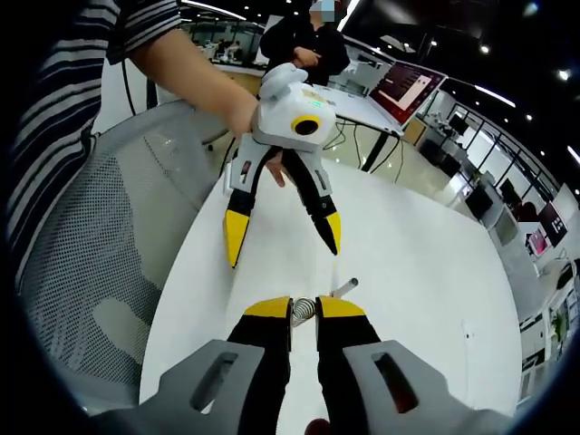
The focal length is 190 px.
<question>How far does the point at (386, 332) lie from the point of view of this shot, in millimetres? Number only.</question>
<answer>229</answer>
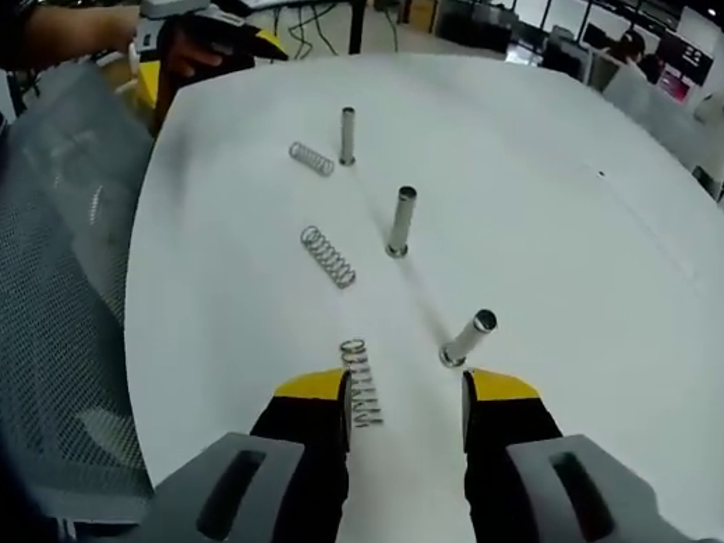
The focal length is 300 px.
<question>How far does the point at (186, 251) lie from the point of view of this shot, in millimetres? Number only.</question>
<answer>212</answer>
